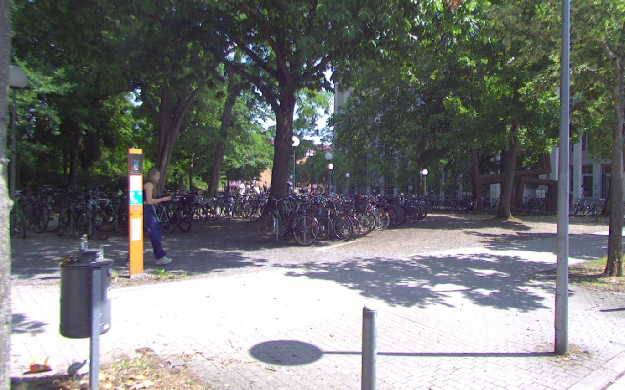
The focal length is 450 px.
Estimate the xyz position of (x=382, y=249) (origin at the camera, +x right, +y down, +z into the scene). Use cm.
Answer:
(158, 119, 1018)

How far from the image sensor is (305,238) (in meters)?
11.0

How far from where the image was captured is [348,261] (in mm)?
8302

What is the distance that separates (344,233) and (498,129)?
9.86 metres

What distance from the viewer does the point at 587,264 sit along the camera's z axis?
8.72 metres

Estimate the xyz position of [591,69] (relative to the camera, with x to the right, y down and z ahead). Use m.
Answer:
(5.01, -2.17, 8.05)

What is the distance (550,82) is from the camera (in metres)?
8.67

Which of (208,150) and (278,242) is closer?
(278,242)

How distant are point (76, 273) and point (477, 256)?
7.42 meters

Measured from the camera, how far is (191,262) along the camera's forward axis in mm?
7919

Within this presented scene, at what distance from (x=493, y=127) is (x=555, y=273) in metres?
11.8

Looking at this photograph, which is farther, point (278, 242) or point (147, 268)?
point (278, 242)

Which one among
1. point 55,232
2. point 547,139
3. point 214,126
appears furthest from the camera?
point 214,126

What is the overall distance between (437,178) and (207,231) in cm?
4255

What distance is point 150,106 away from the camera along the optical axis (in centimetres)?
2440

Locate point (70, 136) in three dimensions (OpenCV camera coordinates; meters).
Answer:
(-13.61, -3.19, 25.69)

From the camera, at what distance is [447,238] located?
12.6m

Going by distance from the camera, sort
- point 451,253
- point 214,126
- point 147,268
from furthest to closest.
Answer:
point 214,126
point 451,253
point 147,268

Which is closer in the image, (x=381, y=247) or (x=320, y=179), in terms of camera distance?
(x=381, y=247)

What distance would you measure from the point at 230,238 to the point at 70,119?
11853mm

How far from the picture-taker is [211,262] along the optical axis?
796 centimetres

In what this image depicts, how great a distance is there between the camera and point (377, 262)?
8361 millimetres

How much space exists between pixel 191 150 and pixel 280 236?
22200mm
